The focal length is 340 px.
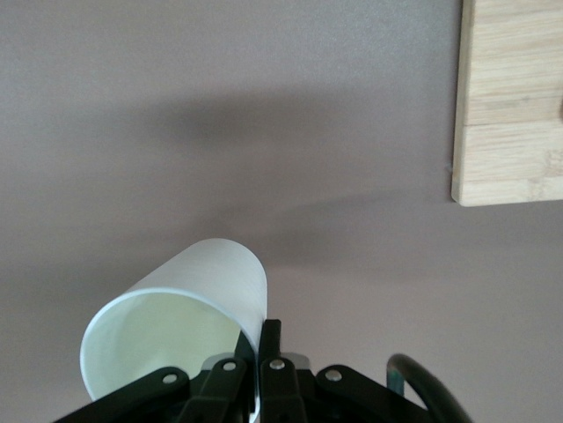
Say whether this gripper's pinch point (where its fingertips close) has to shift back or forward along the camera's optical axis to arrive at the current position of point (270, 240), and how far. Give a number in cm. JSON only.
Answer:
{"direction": "forward", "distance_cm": 10.1}

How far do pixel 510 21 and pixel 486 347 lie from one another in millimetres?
249

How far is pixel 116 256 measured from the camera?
0.279 meters

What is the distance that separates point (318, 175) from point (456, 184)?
0.094 meters

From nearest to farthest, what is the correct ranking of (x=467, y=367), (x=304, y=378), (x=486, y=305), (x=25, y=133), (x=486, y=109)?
(x=304, y=378) < (x=486, y=109) < (x=25, y=133) < (x=486, y=305) < (x=467, y=367)

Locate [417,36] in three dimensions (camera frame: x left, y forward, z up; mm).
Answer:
(-82, 207, 108)

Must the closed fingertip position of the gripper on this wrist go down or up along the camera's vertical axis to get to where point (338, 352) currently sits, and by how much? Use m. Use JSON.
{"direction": "down", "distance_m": 0.064}

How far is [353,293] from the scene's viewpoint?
0.913 feet

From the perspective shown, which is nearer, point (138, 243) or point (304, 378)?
point (304, 378)

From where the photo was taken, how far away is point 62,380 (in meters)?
0.336

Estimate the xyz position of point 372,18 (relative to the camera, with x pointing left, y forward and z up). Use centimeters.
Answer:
(-5.4, 20.5, 11.8)

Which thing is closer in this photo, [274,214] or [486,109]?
[486,109]

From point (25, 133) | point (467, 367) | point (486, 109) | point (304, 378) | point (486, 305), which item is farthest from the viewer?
point (467, 367)

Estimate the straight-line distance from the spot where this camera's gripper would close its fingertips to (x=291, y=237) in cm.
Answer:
10.9

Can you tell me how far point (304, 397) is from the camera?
0.348ft

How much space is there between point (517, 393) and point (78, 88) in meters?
0.439

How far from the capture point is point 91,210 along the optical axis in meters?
0.265

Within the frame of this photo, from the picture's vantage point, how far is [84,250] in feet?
0.915

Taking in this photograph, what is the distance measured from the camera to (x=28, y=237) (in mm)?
277

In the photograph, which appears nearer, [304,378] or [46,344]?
[304,378]

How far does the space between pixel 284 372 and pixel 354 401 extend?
26 mm

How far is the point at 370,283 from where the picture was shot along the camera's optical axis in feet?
0.898

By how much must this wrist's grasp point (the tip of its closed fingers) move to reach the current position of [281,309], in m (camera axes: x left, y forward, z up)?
(-0.010, 0.124, -0.022)

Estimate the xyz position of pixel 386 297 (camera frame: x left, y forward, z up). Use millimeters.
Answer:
(-84, 278, -69)

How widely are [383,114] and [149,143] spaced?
0.163m

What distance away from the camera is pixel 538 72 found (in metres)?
0.198

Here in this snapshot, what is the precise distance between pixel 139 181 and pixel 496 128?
9.70 inches
